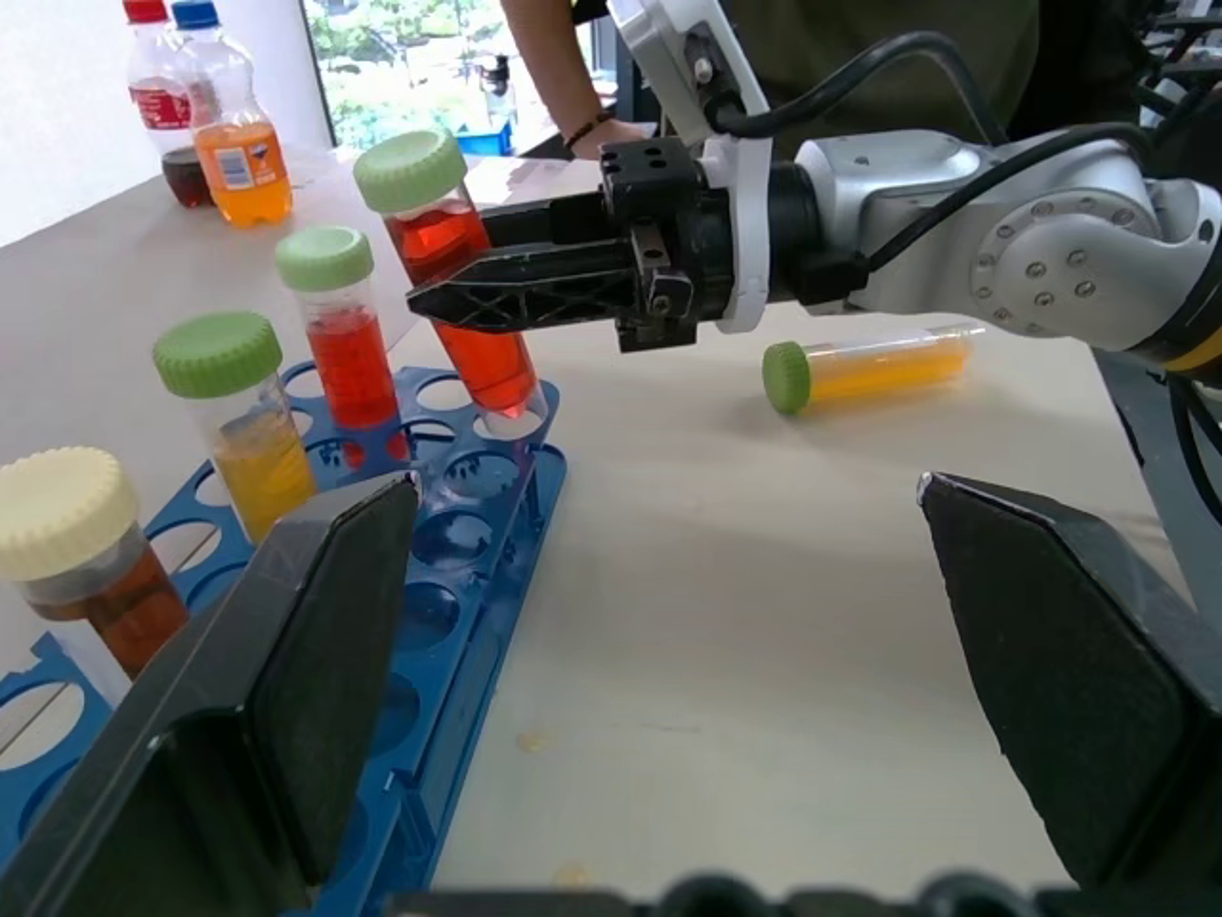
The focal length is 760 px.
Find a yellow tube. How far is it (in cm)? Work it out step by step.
Position in the image: (867, 369)
Edges: (765, 380), (964, 363)
Size in the image = sqrt((964 - 765)**2 + (380 - 363)**2) = 200 px
Physical size ~ 11.1 cm
Depth = focal length * physical size / size in the image = 760 * 11.1 / 200 = 42.2 cm
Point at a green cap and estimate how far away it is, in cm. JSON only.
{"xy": [325, 258], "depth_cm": 23.1}
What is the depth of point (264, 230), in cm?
67.7
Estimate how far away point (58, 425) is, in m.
0.434
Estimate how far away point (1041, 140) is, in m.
0.235
